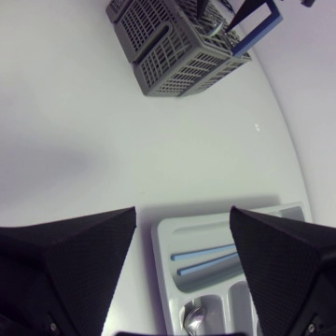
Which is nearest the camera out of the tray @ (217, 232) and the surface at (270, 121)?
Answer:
Looks like the tray @ (217, 232).
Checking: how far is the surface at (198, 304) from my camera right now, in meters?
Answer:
Somewhere near 0.221 meters.
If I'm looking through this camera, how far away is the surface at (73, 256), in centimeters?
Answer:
Roughly 6.0 centimeters from the viewpoint.
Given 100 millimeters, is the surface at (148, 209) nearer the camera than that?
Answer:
no
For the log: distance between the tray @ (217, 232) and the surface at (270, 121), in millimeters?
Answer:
It's about 423 millimeters.
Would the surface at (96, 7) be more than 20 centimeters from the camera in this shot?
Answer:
yes
